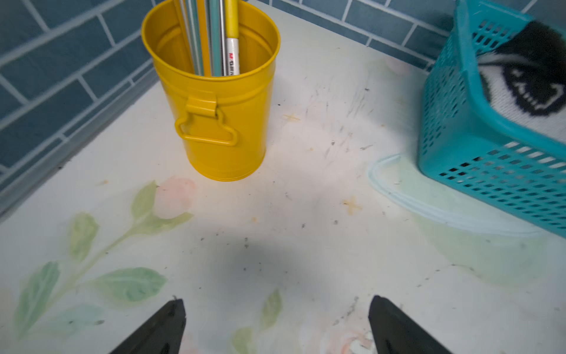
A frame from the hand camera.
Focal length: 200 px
Operator: How much further from the lens than the point at (249, 82) is the point at (308, 125)? (Unit: cm)
Robot: 14.6
Operator: Work out which of the point at (455, 75) and the point at (123, 332) is closer to the camera.
Robot: point at (123, 332)
Operator: How far away does the point at (117, 47) sit from the point where this was shot? (Unit: cm)
Robot: 28.4
Operator: Can you estimate how far the point at (308, 125) is from the point at (381, 162)? (Unit: cm)
Robot: 10.9
Operator: Which sits in front relative to the camera, the point at (314, 274) or the point at (381, 162)?
Robot: point at (314, 274)
Operator: Using depth, how far is the point at (123, 332) from the point at (455, 75)? (Unit: cm)
Robot: 41.1
